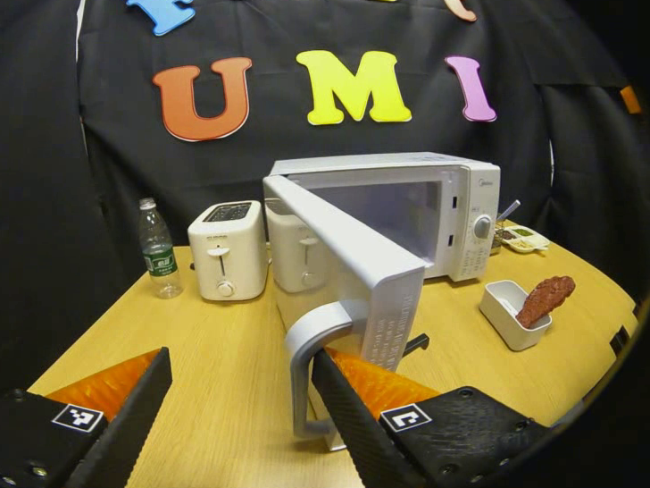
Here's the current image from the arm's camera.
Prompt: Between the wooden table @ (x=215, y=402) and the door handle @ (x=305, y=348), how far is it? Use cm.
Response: 22.6 cm.

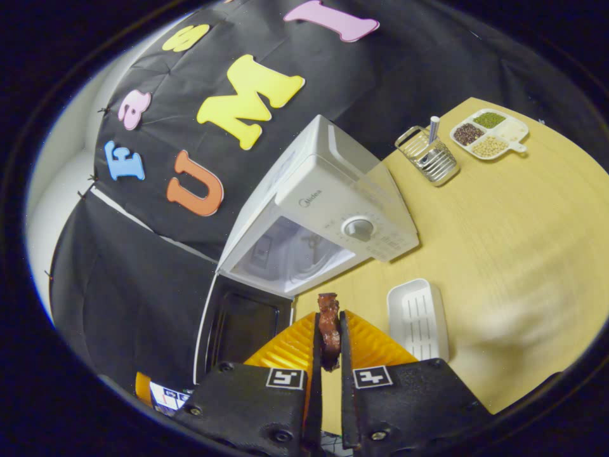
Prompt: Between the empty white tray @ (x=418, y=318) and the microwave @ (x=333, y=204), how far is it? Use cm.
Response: 23.3 cm.

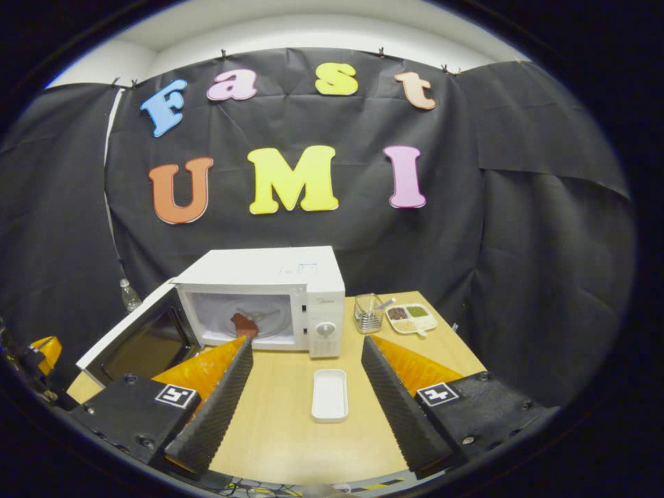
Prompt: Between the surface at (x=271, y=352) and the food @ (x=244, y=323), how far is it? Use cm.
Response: 13.1 cm.

